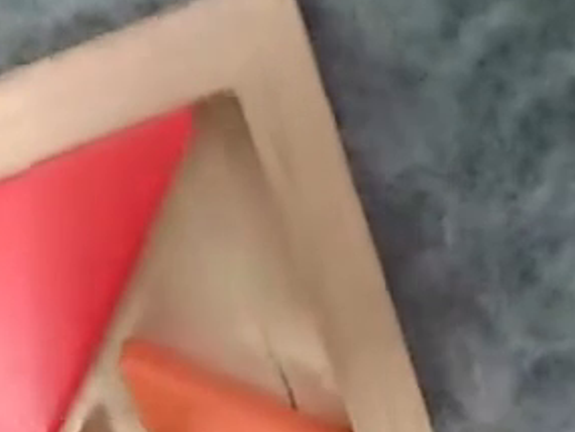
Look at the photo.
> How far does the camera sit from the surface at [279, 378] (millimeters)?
About 118 millimeters.
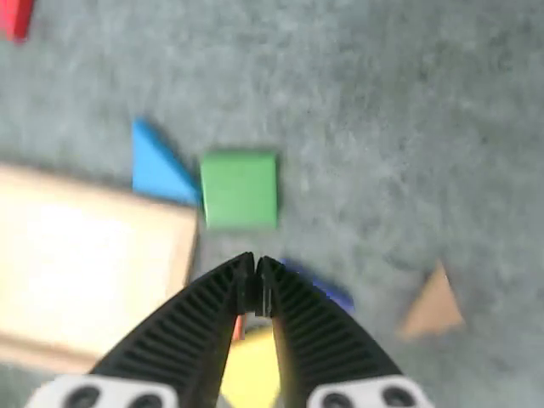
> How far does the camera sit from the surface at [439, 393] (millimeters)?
About 235 millimeters.
